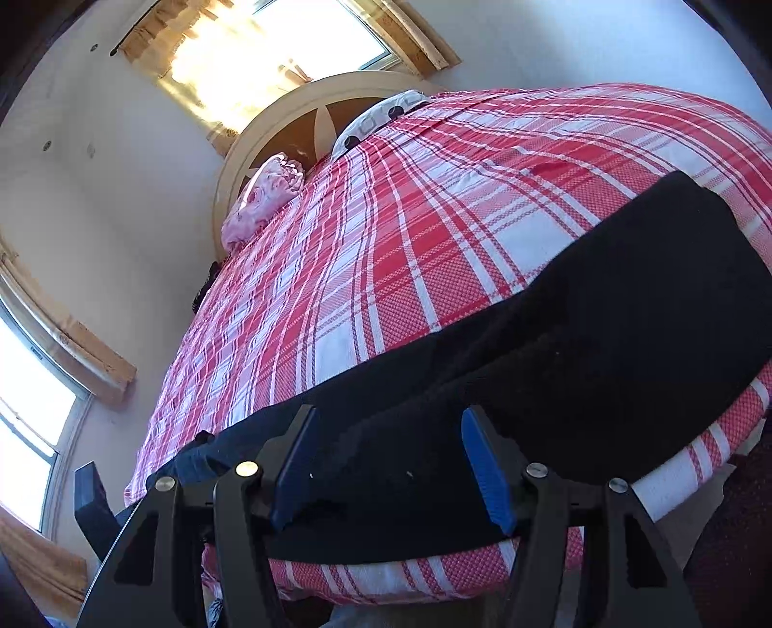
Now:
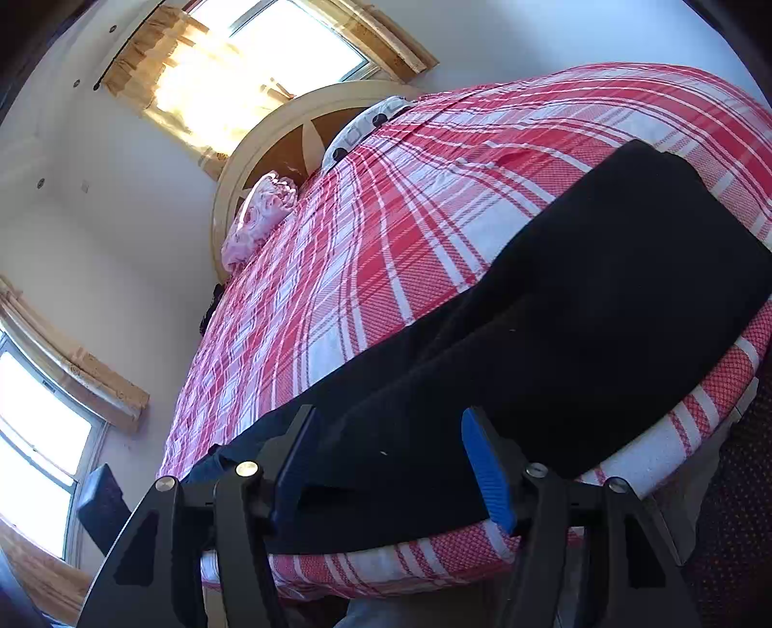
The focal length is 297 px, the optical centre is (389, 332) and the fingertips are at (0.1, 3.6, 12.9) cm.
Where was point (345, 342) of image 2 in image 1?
[359, 341]
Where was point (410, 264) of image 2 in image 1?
[437, 264]
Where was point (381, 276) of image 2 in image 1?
[403, 274]
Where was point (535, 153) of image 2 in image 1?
[574, 167]
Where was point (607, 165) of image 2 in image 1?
[652, 195]
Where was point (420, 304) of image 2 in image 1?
[448, 309]
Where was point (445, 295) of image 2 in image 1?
[476, 304]
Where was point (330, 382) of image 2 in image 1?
[338, 383]
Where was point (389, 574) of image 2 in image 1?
[391, 588]
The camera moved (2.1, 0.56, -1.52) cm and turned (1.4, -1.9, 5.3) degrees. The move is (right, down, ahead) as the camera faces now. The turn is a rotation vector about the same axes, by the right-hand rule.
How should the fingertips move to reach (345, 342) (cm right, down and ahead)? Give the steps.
Same point in image 1: (359, 341)
Lens distortion: small
Without the rotation = (359, 341) rotated by (-1.4, 1.9, -5.3) degrees = (370, 351)
Parallax in x = 370 − 345 = 25 px
Pixels from centre = 370 − 389 = -19 px
Depth = (focal length × move right − pixels from centre × move ahead) / parallax = (297 × 2.1 − (-19) × (-1.52)) / 25 = (623.7 − 28.88) / 25 = 594.82 / 25 = 23.8 cm
Right of the camera = (x − centre x) × depth / focal length = (345 − 389) × 23.8 / 297 = -3.5 cm
Down from the camera = (y − centre y) × depth / focal length = (342 − 332) × 23.8 / 297 = 0.8 cm
Offset = (right, down, depth) − fingertips = (-3.5, 0.8, 23.8) − (0.1, 3.6, 12.9) = (-3.6, -2.8, 10.9) cm
If I closed now, would that point be between the fingertips? no
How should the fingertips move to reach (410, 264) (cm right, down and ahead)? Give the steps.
Same point in image 1: (437, 264)
Lens distortion: small
Without the rotation = (437, 264) rotated by (-1.4, 1.9, -5.3) degrees = (441, 267)
Parallax in x = 441 − 410 = 31 px
Pixels from centre = 441 − 389 = 52 px
Depth = (focal length × move right − pixels from centre × move ahead) / parallax = (297 × 2.1 − 52 × (-1.52)) / 31 = (623.7 − (-79.04)) / 31 = 702.74 / 31 = 22.7 cm
Right of the camera ≈ 1.7 cm
Down from the camera ≈ -5.4 cm
Offset = (right, down, depth) − fingertips = (1.7, -5.4, 22.7) − (0.1, 3.6, 12.9) = (1.6, -9.0, 9.8) cm
If I closed now, would that point be between the fingertips? no
